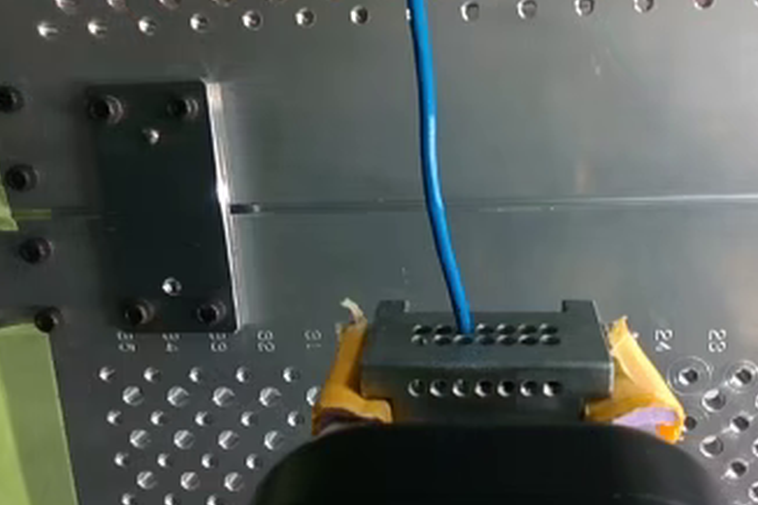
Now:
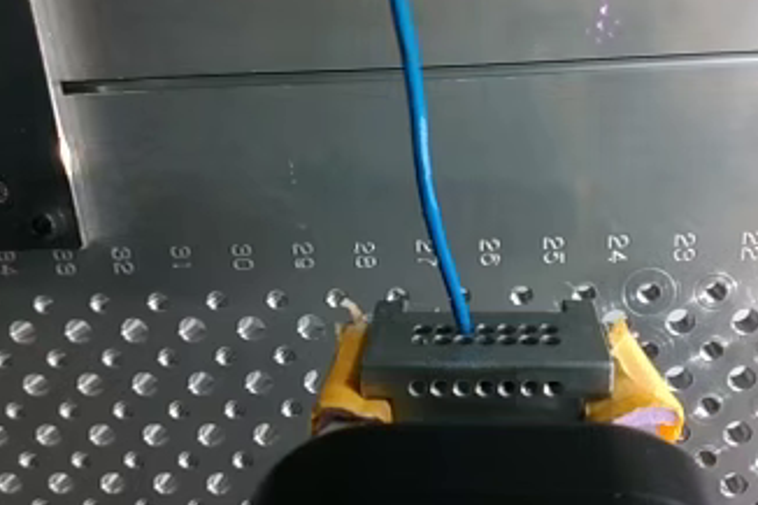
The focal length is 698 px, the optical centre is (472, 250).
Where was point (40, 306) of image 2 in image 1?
[195, 375]
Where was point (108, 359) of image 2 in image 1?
[246, 419]
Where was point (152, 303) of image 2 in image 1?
[286, 375]
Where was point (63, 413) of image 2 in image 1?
[205, 462]
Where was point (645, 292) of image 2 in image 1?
[685, 375]
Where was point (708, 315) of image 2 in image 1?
[736, 395]
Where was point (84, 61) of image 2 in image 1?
[250, 192]
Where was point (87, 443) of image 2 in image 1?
[221, 488]
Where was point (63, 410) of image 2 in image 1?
[205, 461]
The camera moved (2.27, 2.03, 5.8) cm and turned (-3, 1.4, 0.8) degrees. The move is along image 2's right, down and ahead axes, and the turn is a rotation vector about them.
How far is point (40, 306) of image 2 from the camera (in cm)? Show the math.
In image 1: (195, 375)
Lens distortion: small
With the camera's turn undone = (195, 375) rotated by (3, -1.4, -0.8) degrees = (179, 343)
Parallax in x = 179 − 40 = 139 px
Pixels from centre = 179 − 472 = -293 px
Depth = (focal length × move right − pixels from centre × move ahead) / parallax = (698 × 2.27 − (-293) × 5.8) / 139 = (1584.46 − (-1699.4)) / 139 = 3283.86 / 139 = 23.6 cm
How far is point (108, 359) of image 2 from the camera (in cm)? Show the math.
In image 1: (246, 419)
Lens distortion: small
With the camera's turn undone = (246, 419) rotated by (3, -1.4, -0.8) degrees = (232, 385)
Parallax in x = 232 − 108 = 124 px
Pixels from centre = 232 − 472 = -240 px
Depth = (focal length × move right − pixels from centre × move ahead) / parallax = (698 × 2.27 − (-240) × 5.8) / 124 = (1584.46 − (-1392)) / 124 = 2976.46 / 124 = 24.0 cm
